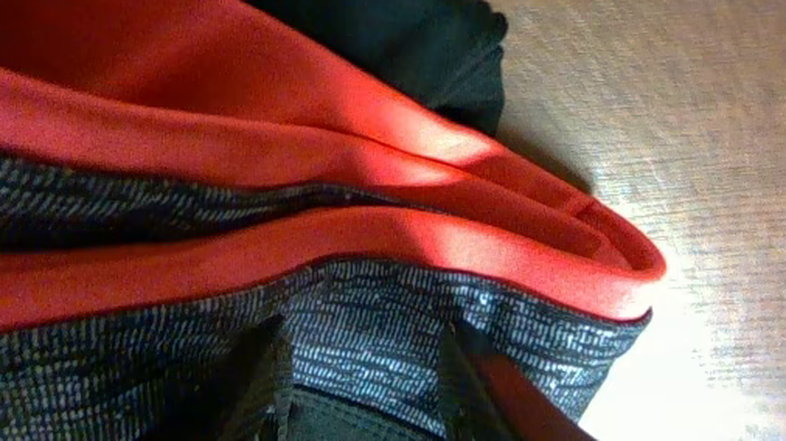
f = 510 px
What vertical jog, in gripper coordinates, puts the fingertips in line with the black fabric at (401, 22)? up: 5.4 centimetres
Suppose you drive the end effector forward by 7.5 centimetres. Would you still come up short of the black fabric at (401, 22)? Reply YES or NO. NO
